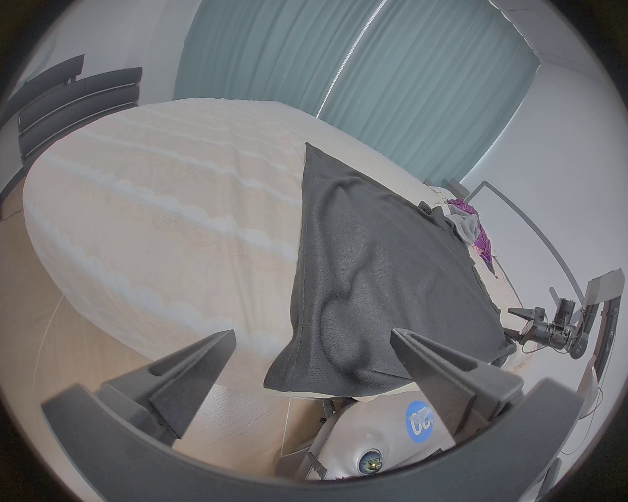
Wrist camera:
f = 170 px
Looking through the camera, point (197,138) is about 201 mm away.
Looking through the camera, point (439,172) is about 1503 mm away.
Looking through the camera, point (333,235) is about 172 mm away.
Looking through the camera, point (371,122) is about 1286 mm away.
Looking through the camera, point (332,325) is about 116 mm away.
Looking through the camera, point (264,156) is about 240 mm away.
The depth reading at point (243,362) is 92 mm.
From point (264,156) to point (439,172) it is 2062 mm.
